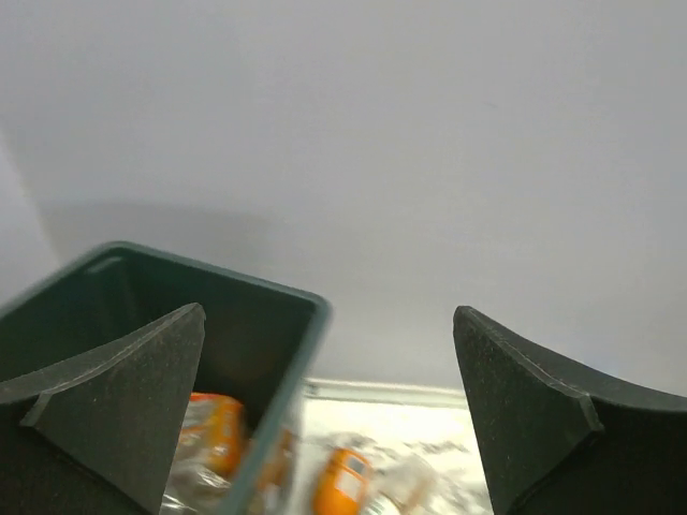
pixel x=446, y=369 depth from viewpoint (meters): 0.73
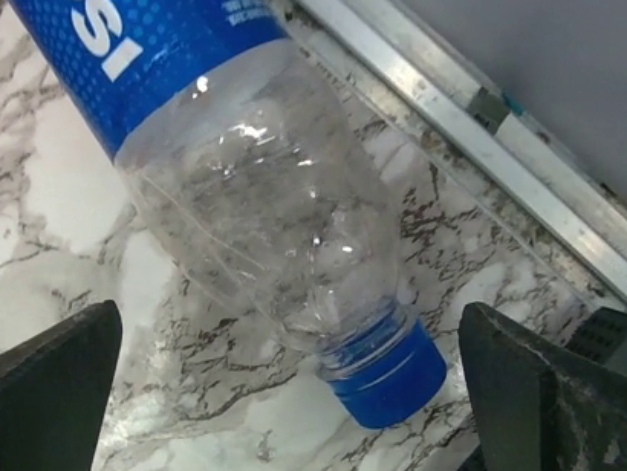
pixel x=106, y=19 depth from viewpoint (meters): 0.13
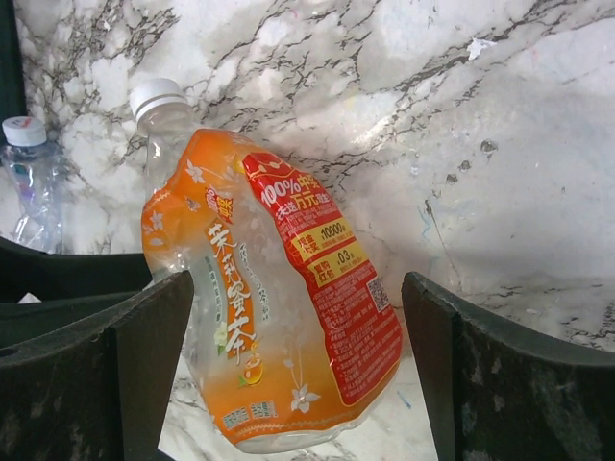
pixel x=114, y=418 depth from viewpoint (meters): 0.09
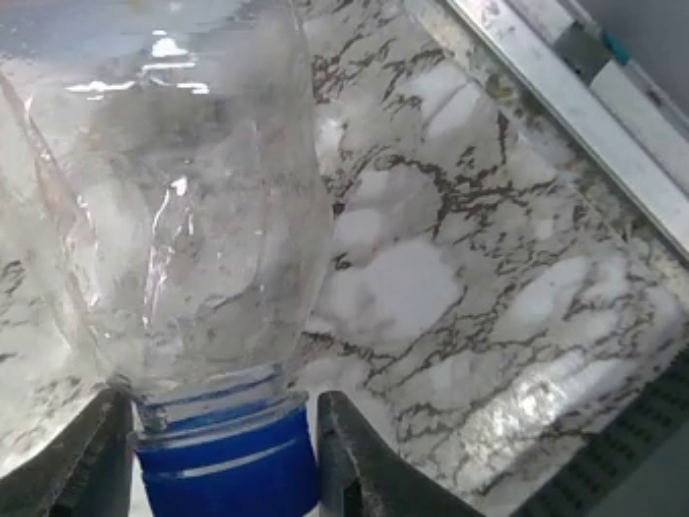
pixel x=517, y=62 depth from viewpoint (meters): 0.20
